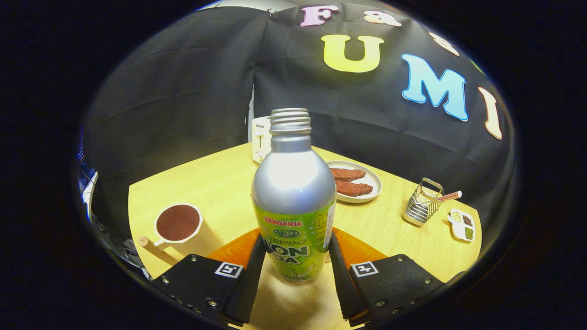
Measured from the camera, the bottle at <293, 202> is 8.4 centimeters away.
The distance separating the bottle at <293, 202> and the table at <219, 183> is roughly 40.7 centimeters.
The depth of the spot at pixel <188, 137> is 73.3 centimeters.
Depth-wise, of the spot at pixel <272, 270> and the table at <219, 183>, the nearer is the spot at pixel <272, 270>.
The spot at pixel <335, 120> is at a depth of 66.8 centimeters.
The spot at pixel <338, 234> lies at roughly 12.5 centimeters from the camera.
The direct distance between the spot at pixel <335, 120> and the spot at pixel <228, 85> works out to 74.5 centimeters.
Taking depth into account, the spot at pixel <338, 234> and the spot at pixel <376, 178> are 34.2 centimeters apart.
